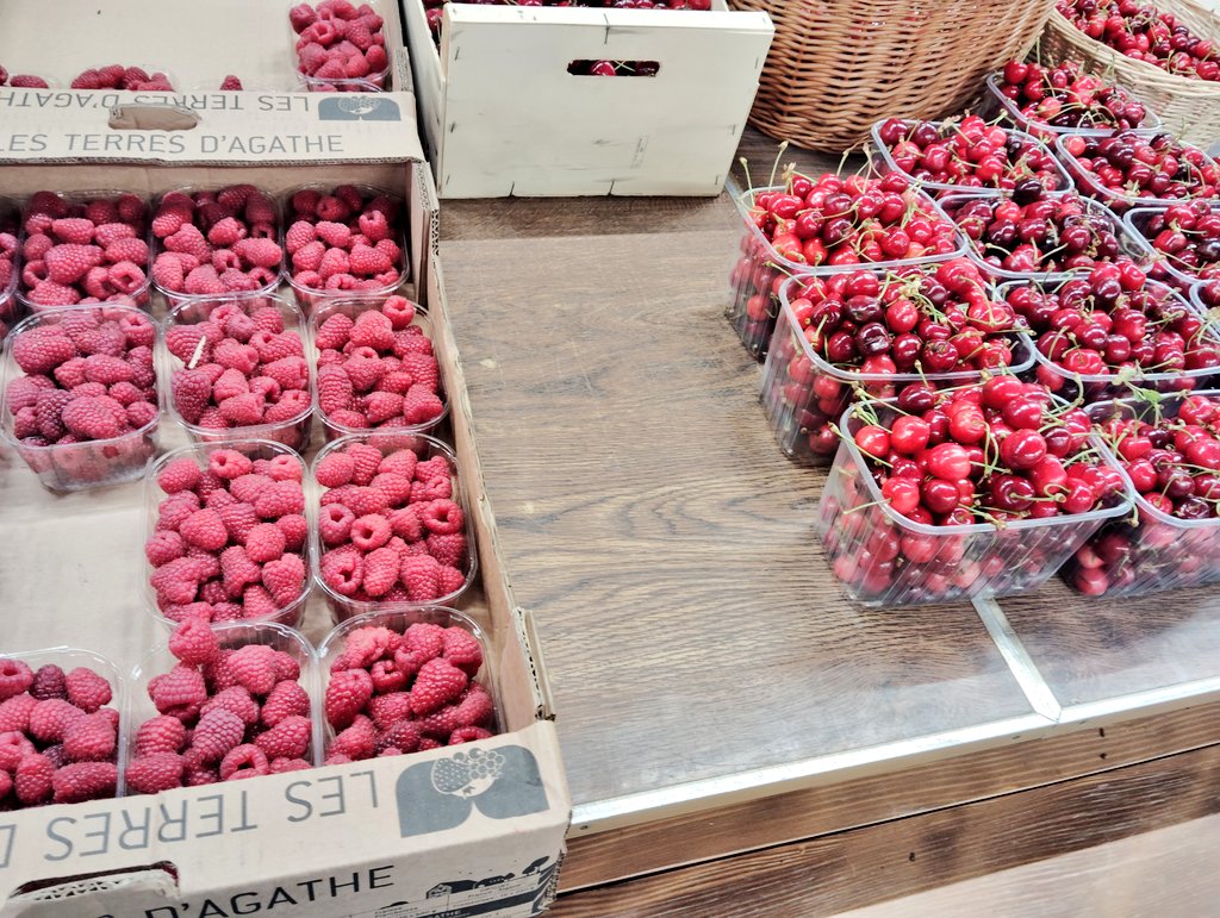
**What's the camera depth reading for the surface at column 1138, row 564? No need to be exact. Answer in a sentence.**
The surface at column 1138, row 564 sits about 925mm away.

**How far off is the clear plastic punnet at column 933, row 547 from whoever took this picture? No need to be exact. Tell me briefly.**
Depth: 857mm.

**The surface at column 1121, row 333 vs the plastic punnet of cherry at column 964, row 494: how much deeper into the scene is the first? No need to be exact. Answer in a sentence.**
That's about 137mm.

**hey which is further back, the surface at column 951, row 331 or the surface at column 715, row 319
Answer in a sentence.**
I'd go with the surface at column 715, row 319.

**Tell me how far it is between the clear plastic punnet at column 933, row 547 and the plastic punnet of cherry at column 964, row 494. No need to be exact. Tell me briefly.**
About 39mm.

